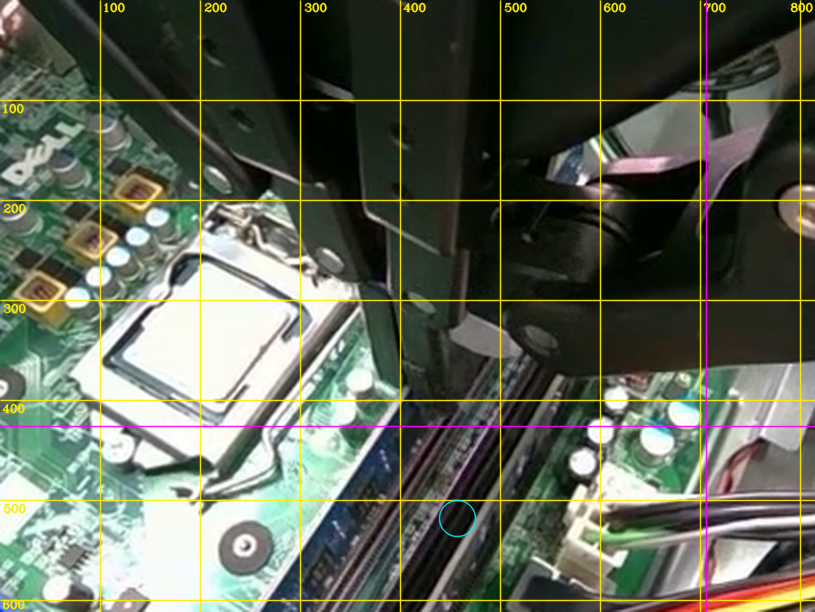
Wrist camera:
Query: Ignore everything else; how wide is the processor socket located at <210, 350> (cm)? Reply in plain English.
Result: The true width of the processor socket located at <210, 350> is 5.4 centimetres.
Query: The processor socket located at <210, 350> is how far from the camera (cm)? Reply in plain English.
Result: The depth at the processor socket located at <210, 350> is 19.7 centimetres.
